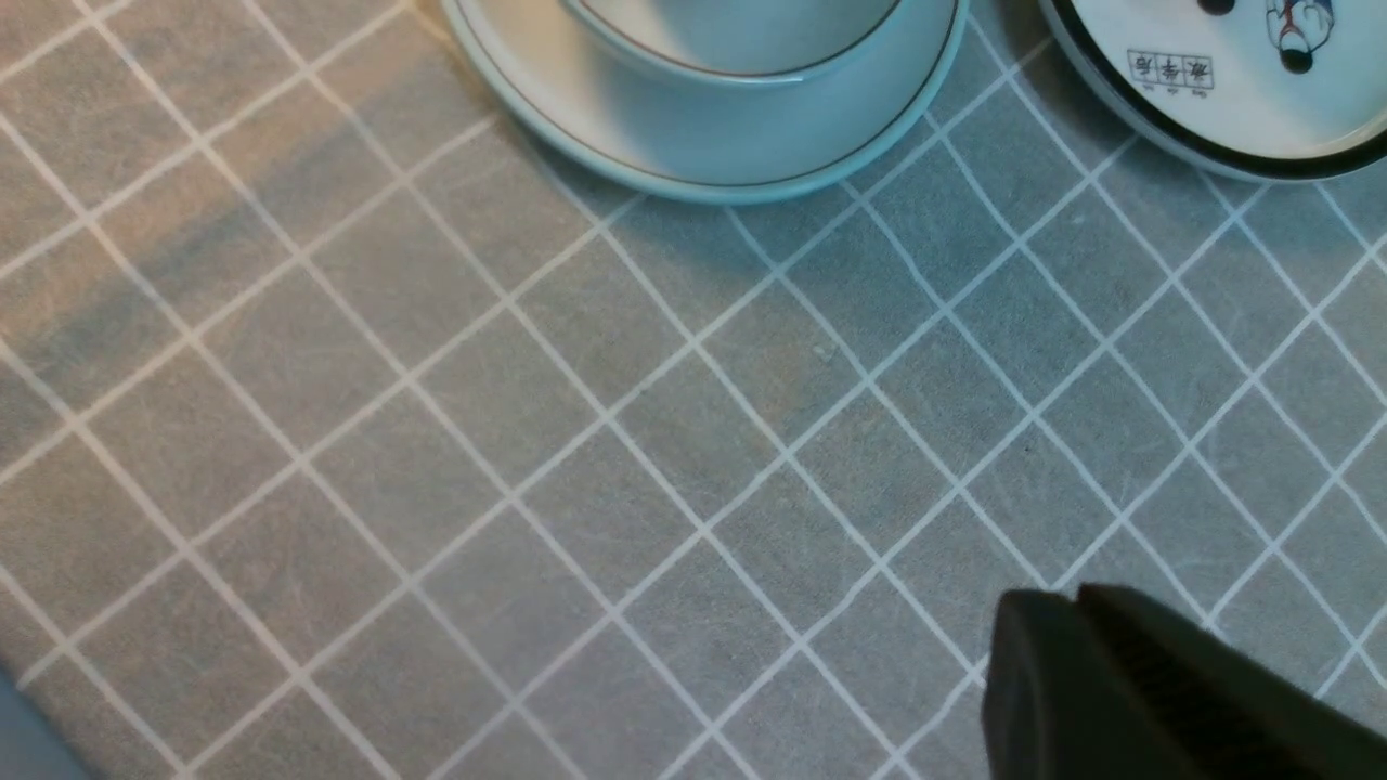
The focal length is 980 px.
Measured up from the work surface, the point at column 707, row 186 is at 1.7 centimetres.
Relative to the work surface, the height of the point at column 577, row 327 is 0.0 centimetres.
